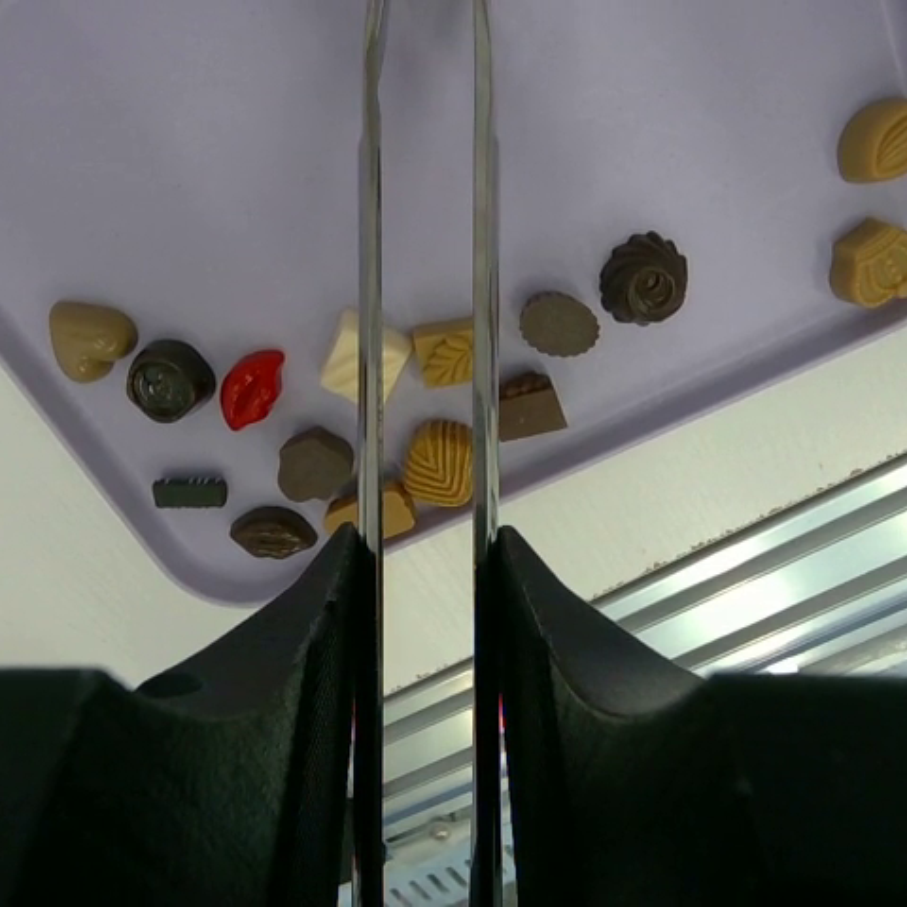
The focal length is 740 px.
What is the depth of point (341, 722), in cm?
9.6
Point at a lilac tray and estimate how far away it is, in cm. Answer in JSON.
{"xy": [142, 155], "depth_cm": 23.5}
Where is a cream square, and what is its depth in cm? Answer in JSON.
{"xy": [339, 376], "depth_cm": 24.8}
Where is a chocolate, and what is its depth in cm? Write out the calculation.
Location: (645, 274)
Edges: (643, 235), (643, 324)
Apparent size = 324 − 235 = 89 px
Physical size ≈ 2.8 cm
Distance = focal length × physical size / apparent size = 740 × 2.8 / 89 = 23.3 cm
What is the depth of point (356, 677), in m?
0.115
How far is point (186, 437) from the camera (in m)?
0.274
